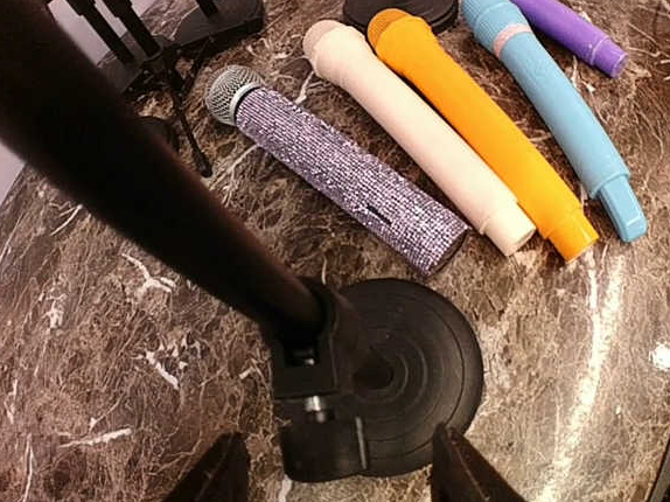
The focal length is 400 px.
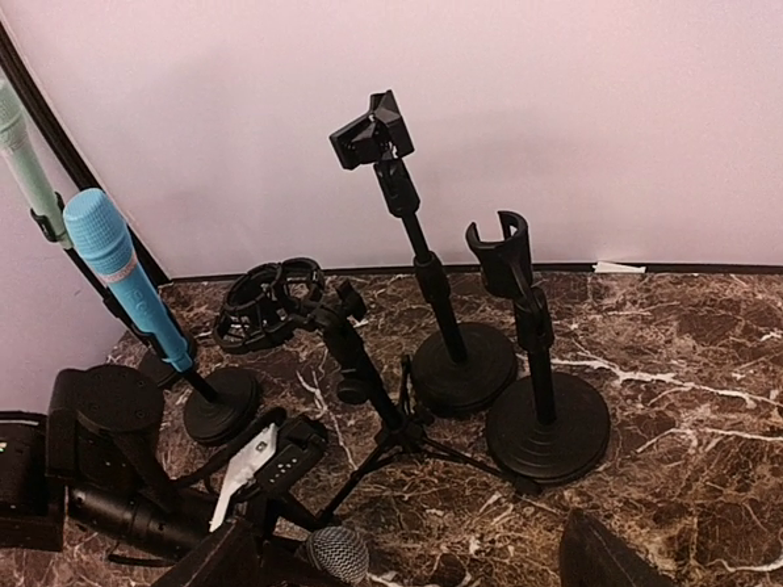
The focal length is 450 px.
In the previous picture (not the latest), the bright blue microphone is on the right.
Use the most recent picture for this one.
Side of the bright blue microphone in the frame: left.
